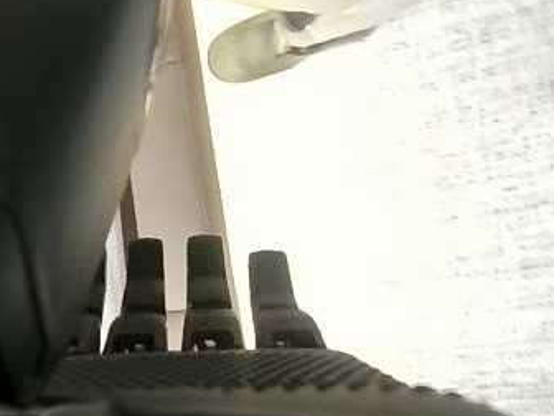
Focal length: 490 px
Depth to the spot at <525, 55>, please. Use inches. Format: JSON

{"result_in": 23.5}

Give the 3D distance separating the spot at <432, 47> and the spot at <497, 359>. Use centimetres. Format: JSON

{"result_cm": 36.6}

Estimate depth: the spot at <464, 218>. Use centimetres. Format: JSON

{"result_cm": 63.7}

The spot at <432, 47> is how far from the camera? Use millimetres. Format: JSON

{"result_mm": 600}

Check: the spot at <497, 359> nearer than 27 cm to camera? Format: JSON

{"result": false}

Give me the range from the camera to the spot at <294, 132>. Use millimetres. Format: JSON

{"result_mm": 626}

